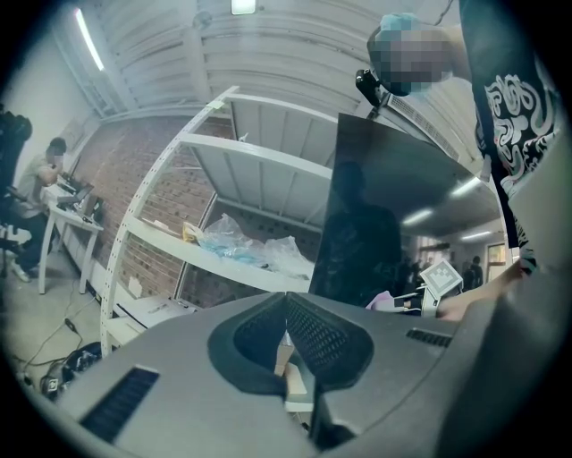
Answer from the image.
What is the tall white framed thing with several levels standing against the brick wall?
It is a white shelving unit.
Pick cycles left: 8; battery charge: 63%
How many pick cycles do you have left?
You have 8 pick cycles left.
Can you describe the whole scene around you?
You are in a workshop-like room with a brick wall, a pale ceiling and bright strip lights. Your dark, textured gripper jaws are in front of you, with a rack holding plastic bags and a glossy dark panel beyond them. One person is at a small table on the left, and another, with a blurred face, is close by on the right.
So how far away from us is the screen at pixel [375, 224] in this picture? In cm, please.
35
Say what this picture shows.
It shows a fisheye view past your gripper jaws of an indoor workspace with a rack, a glossy dark panel and people nearby.
